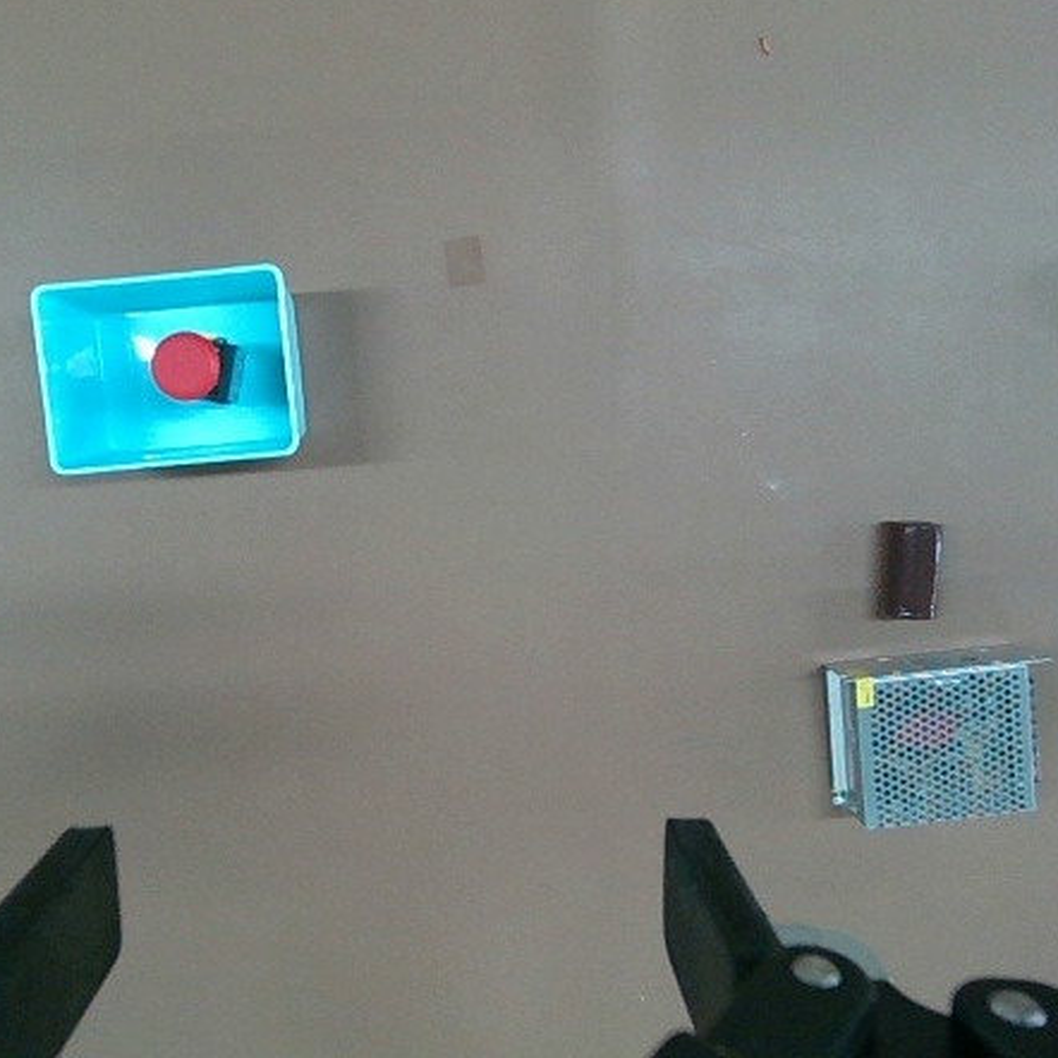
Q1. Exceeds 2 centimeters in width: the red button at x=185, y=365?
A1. yes

